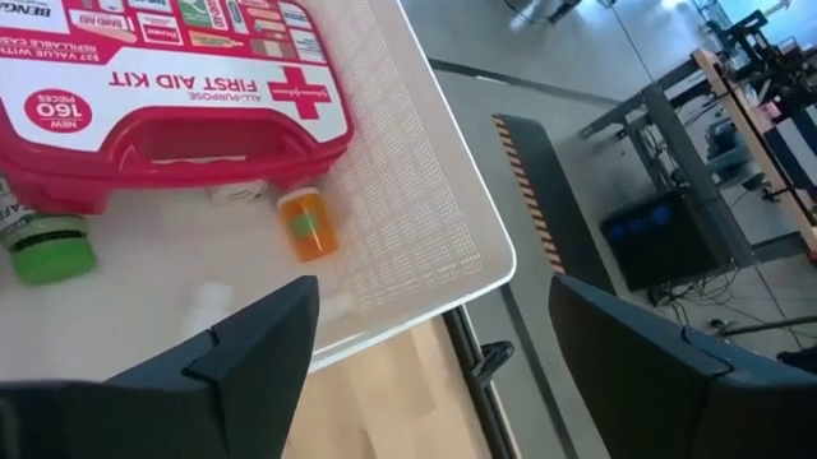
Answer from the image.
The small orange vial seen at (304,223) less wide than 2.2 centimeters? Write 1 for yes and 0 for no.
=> 0
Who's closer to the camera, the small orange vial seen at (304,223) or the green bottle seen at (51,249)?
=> the green bottle
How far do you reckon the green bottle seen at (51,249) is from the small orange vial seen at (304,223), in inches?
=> 7.0 inches
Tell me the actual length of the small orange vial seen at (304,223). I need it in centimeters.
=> 6.4 centimeters
